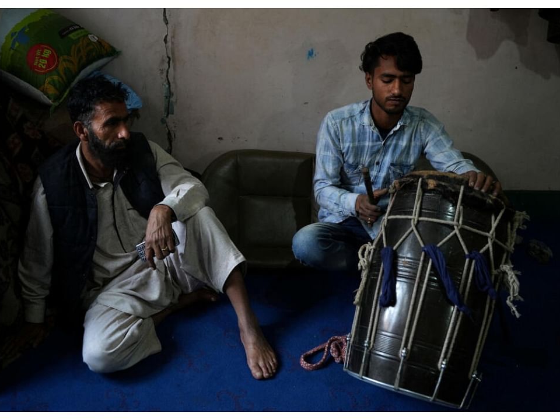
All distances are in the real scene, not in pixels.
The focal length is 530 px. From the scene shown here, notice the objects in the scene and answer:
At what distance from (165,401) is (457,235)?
1057 mm

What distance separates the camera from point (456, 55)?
285 centimetres

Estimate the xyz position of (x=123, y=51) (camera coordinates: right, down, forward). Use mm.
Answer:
(-789, -797, 2659)

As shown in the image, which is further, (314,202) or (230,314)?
(314,202)

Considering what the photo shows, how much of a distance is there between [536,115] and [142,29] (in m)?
2.23

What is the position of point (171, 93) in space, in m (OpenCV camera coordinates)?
(-0.57, -0.61, 2.76)

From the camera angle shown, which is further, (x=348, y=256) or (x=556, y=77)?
(x=556, y=77)

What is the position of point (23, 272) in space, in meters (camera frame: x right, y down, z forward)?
(-0.94, 0.23, 1.93)

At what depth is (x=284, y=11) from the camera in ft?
8.84

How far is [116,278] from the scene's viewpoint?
2.07 metres

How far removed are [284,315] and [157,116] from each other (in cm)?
129

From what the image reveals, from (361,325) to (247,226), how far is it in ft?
3.87

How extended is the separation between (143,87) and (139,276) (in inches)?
44.6

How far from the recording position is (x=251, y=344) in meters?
1.91

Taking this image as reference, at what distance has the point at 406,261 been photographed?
5.16 ft

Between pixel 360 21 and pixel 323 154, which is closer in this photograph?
pixel 323 154

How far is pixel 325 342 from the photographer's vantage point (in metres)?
2.03

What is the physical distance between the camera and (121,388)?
69.6 inches

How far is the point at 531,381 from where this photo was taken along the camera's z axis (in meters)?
1.84

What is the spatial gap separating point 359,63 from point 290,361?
1.63 meters

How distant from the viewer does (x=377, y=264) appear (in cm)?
165
